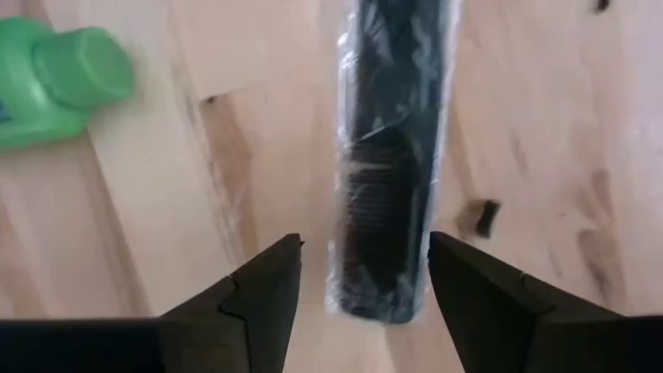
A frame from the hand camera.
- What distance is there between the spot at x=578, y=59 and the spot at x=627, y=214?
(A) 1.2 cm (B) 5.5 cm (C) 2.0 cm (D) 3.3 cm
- (B) 5.5 cm
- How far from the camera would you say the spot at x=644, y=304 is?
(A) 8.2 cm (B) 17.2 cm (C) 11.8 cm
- (C) 11.8 cm
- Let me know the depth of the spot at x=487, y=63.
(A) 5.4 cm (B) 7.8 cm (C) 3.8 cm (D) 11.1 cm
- (D) 11.1 cm
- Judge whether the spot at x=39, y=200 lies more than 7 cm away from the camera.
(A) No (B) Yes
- (B) Yes
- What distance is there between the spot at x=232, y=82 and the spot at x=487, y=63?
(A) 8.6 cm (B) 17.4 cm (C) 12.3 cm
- (A) 8.6 cm
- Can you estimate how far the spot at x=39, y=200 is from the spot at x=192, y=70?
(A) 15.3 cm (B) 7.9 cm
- (B) 7.9 cm
